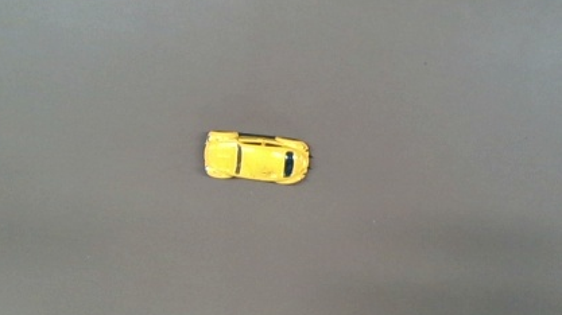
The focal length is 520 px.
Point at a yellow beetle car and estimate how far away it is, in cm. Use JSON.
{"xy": [274, 159], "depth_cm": 51.0}
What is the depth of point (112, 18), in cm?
52.3
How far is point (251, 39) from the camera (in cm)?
52.2
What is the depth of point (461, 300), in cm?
56.8
